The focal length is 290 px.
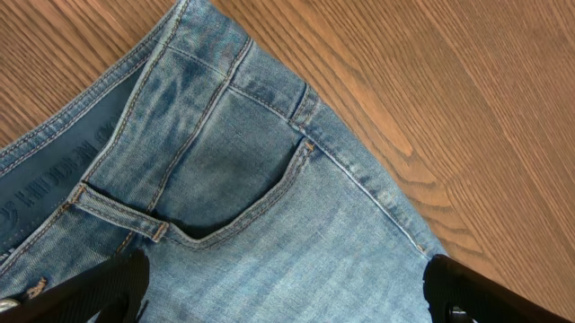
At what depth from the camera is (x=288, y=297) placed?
0.230 m

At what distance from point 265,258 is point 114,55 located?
0.579 ft

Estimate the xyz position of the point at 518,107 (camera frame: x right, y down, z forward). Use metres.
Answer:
(0.229, -0.055, 0.287)

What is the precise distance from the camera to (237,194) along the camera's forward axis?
213 mm

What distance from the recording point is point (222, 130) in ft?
0.659

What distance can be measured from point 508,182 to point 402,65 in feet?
0.542

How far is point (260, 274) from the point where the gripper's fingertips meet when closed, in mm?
140

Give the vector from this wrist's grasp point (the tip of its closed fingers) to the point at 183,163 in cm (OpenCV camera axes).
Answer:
(-7.0, -3.3, 10.2)

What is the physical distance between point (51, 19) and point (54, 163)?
8.9cm

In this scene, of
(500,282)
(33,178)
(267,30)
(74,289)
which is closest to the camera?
(74,289)

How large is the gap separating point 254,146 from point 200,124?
4.0cm

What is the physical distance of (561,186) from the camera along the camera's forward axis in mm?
310

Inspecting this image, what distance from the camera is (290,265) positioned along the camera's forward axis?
0.753ft

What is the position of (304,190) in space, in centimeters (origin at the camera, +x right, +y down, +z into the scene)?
(1.2, 2.2, 22.7)

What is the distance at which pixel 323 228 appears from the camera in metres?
0.234

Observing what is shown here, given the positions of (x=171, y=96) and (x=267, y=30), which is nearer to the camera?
(x=171, y=96)

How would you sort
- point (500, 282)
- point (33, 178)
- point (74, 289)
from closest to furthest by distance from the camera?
1. point (74, 289)
2. point (33, 178)
3. point (500, 282)

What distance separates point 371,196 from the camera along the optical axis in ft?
0.801

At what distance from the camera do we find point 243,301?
22.0 centimetres

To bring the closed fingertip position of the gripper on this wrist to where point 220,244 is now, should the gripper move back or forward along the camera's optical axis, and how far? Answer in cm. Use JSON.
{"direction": "forward", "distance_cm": 11.6}

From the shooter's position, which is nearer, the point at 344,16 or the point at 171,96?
the point at 171,96

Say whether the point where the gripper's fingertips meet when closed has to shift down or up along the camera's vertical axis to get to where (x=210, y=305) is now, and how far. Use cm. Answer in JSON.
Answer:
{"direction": "down", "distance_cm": 7.0}

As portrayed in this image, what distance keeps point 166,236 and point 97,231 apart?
0.043m

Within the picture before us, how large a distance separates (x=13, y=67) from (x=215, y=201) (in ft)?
0.478

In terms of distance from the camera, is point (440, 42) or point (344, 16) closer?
point (344, 16)

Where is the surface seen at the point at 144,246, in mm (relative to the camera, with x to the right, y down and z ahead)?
(-96, 56, 193)

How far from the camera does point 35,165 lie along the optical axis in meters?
0.176
